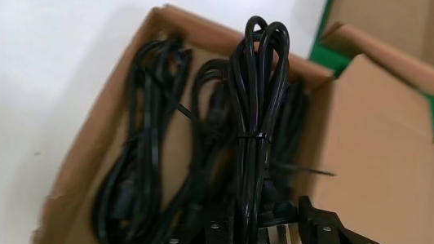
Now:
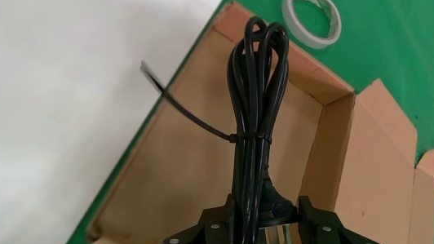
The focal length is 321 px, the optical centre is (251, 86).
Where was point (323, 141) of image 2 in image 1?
out of view
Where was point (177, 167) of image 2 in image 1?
[361, 5]
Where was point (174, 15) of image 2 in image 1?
out of view
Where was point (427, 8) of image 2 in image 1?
out of view
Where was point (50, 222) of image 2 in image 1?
[300, 35]
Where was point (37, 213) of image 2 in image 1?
[292, 30]
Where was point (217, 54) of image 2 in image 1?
out of view
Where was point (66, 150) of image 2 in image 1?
out of view
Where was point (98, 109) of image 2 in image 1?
out of view
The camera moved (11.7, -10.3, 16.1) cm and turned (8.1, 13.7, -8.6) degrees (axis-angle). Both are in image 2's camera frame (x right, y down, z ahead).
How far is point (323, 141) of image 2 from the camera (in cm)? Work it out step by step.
In image 1: out of view, so can't triangulate
Depth ≈ 36.8 cm
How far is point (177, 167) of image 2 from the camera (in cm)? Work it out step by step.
In image 1: (361, 5)
Lens distortion: small
Without the rotation = (361, 5) rotated by (-8.1, -13.7, 8.6) degrees = (286, 65)
Disparity in x = 286 - 177 = 109 px
Pixels from centre = 286 - 251 = 35 px
Depth = (focal length · move right - pixels from centre · move ahead) / disparity = (321 · 11.7 - 35 · 16.1) / 109 = (3755.7 - 563.5) / 109 = 3192.2 / 109 = 29.3 cm
